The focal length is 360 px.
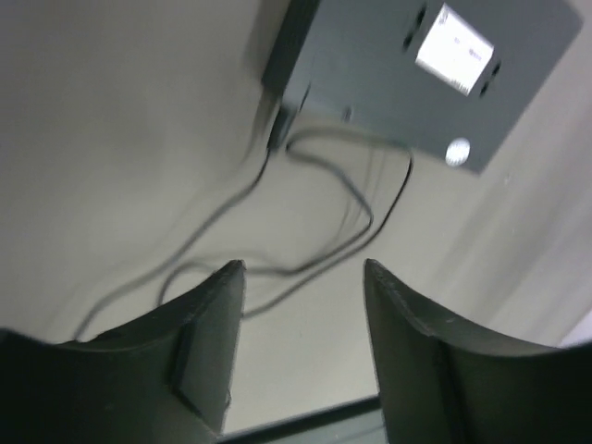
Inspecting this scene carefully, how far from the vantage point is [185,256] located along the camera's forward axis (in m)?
0.21

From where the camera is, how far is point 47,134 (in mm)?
143

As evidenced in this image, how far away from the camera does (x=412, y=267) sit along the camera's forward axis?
31.5cm

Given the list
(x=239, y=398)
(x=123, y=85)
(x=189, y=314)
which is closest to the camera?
(x=189, y=314)

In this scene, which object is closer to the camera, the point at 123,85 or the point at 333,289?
the point at 123,85

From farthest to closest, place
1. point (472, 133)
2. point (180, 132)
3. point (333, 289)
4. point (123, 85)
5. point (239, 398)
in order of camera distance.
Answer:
point (239, 398) > point (333, 289) > point (472, 133) > point (180, 132) > point (123, 85)

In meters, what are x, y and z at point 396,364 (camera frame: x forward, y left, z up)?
(0.096, -0.026, -0.038)

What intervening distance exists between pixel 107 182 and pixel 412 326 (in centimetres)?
14.5

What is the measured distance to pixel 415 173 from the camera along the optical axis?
249 mm

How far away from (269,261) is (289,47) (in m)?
0.13

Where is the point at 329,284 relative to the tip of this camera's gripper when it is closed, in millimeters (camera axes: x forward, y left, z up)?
(128, -21, -28)

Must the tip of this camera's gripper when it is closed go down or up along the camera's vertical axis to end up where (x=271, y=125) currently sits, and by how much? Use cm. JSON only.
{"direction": "up", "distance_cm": 6.8}

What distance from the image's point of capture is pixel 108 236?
0.585 ft

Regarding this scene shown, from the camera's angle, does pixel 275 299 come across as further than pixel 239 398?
No

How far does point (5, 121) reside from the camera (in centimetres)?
13.4

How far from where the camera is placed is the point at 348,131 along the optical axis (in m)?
0.20

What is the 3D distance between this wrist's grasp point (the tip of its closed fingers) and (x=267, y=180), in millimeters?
69

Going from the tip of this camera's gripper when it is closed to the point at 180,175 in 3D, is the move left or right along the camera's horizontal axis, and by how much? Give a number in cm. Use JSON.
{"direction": "left", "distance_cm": 6.0}

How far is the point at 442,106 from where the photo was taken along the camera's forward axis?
0.19 metres

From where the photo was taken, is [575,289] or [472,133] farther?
[575,289]

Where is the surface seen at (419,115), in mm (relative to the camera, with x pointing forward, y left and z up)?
(186, -62, 56)

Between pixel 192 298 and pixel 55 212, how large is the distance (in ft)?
0.34

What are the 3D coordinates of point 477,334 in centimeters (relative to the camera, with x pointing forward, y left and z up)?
(7.5, -3.7, -2.3)

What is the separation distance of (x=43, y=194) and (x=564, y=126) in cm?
36.3

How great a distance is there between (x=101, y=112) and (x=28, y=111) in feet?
0.08

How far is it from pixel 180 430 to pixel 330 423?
414 millimetres

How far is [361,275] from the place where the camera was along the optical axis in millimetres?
289
